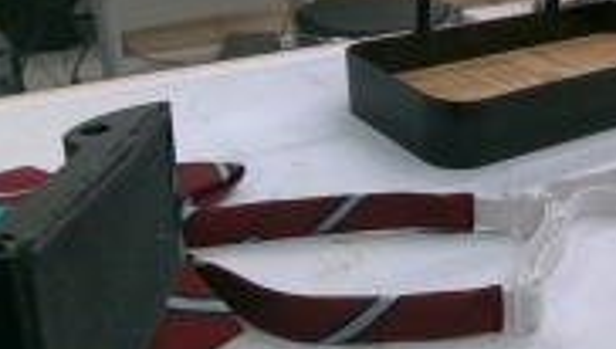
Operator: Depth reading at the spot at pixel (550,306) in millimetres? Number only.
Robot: 220
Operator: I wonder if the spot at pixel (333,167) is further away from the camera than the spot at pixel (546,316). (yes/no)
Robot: yes
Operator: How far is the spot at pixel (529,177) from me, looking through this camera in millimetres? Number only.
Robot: 294
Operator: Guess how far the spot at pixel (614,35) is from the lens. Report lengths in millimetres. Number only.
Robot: 424
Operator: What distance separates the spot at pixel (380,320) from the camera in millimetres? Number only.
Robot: 208
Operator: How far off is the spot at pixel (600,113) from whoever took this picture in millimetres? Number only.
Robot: 321
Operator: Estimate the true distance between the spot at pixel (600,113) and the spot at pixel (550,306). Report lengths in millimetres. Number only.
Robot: 136
